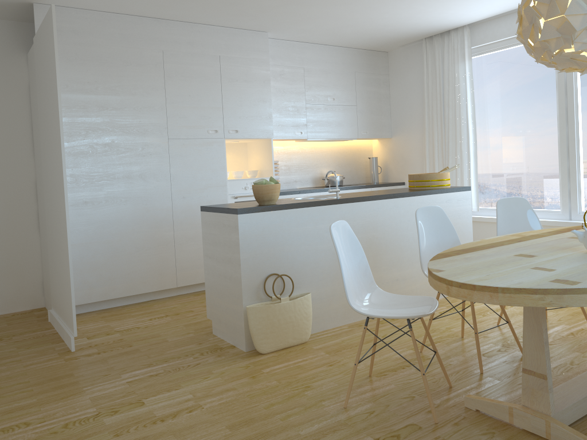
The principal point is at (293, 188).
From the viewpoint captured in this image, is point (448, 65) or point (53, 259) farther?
point (448, 65)

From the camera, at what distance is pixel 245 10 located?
475cm

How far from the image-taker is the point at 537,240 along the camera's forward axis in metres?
2.76

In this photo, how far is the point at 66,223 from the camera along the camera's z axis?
3.51 metres

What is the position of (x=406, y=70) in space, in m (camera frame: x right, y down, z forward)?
(1.46, -1.52, 6.56)

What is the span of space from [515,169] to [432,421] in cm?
384

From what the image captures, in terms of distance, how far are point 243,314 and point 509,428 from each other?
67.3 inches

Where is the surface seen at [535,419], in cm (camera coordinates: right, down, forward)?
(102, 98, 214)

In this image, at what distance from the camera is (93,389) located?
2.87 metres

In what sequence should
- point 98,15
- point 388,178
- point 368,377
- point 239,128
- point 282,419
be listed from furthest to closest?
point 388,178
point 239,128
point 98,15
point 368,377
point 282,419

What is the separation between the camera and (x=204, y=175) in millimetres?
5119

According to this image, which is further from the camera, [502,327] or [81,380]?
[502,327]

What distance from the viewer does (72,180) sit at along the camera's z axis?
4.43 meters

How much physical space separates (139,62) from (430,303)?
3525 mm

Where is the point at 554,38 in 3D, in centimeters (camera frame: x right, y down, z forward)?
(124, -71, 242)

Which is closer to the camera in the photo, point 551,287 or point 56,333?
point 551,287

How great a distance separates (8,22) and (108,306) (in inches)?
110

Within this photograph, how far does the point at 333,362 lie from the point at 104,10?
3590mm

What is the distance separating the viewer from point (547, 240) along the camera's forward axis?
109 inches

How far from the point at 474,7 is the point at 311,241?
3.08 meters

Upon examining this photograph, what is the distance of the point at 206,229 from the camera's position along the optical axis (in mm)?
3748

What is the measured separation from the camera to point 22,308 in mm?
4746

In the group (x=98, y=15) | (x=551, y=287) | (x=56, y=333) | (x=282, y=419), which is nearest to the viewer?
(x=551, y=287)
